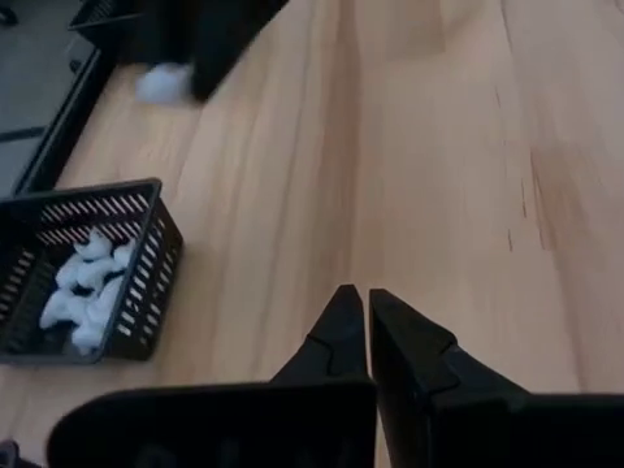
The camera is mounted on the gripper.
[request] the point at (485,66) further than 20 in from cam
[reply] nope
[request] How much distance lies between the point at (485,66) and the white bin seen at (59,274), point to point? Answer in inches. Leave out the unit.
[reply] 13.1
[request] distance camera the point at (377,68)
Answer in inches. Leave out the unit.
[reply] 13.1
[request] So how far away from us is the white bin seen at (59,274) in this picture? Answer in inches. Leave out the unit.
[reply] 11.8
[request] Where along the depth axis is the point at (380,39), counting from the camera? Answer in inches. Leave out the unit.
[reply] 13.8
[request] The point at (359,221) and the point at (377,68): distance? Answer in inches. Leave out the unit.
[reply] 5.6
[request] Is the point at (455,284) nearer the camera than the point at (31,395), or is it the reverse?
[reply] point at (455,284)
